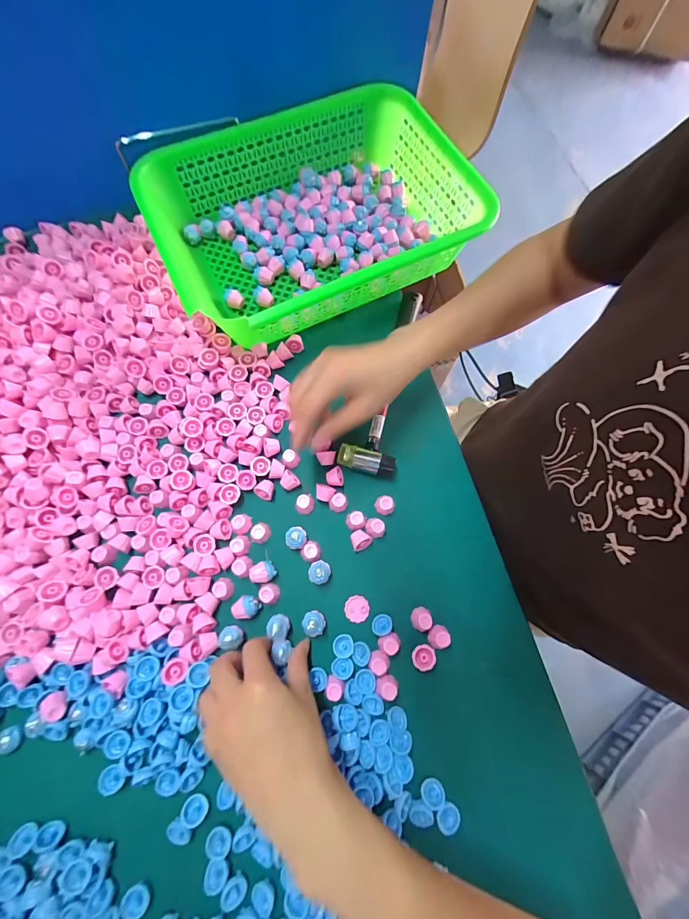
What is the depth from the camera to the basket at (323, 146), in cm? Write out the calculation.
Edges: (172, 285), (468, 160)
Real size parallel to the image plane ≈ 38.8 cm
Size in the image = sqrt((468 - 172)^2 + (285 - 160)^2) = 321 px
Focal length ≈ 350 px
Distance = focal length * real size / size in the image = 350 * 38.8 / 321 = 42.3 cm
